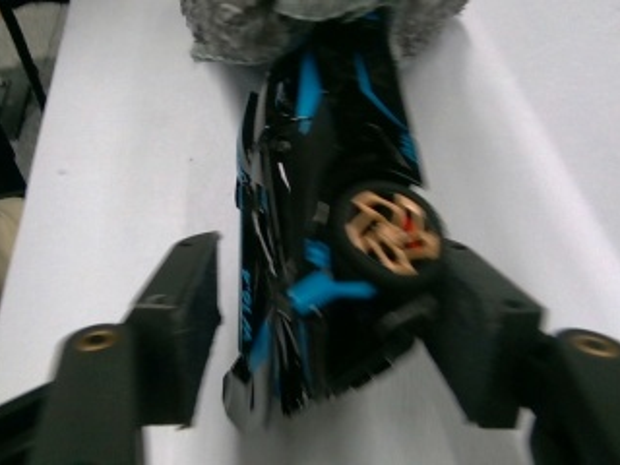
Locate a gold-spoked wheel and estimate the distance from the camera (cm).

(388, 233), 6.7 centimeters

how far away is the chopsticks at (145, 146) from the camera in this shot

I can't find the chopsticks in this picture.

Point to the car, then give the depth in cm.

(320, 223), 6.7 centimeters

